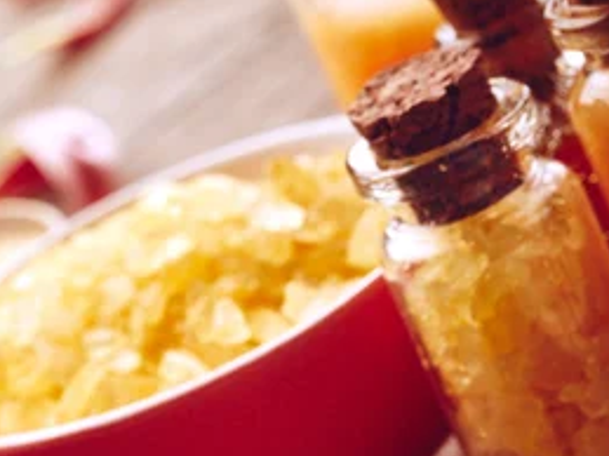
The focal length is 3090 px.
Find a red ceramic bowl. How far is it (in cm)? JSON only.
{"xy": [210, 447], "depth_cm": 33.6}
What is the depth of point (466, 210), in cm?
30.9
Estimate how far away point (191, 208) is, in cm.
35.6
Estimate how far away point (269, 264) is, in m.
0.34
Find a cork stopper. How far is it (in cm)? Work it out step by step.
Location: (424, 102)
Opposite edges: (360, 130), (485, 76)
Size in the image = sqrt((485 - 360)^2 + (130 - 76)^2) = 136 px
True size: about 1.3 cm
Depth = focal length * true size / size in the image = 3090 * 1.3 / 136 = 29.5 cm
